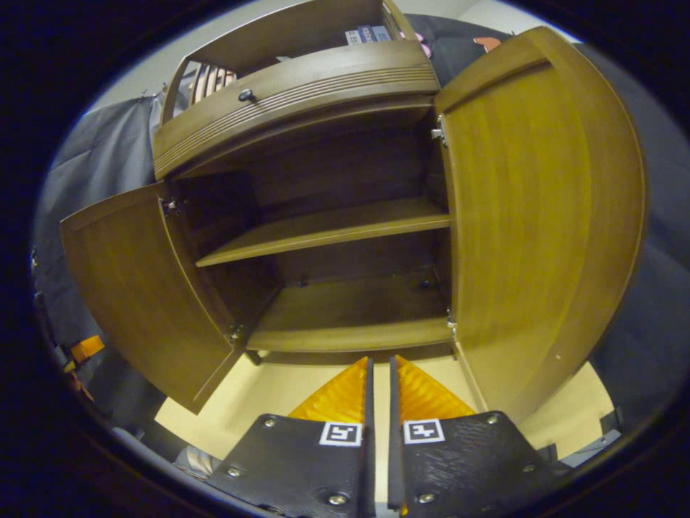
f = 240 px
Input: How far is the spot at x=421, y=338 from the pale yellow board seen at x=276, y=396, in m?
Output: roughly 0.388 meters
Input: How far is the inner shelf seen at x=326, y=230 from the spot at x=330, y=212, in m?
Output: roughly 0.196 meters
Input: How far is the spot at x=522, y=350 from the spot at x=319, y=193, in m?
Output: roughly 0.621 meters
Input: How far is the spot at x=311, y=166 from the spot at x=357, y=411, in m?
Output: roughly 0.645 meters
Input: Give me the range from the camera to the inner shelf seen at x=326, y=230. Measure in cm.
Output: roughly 40.3 centimeters
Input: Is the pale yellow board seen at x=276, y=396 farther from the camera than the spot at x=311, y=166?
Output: no
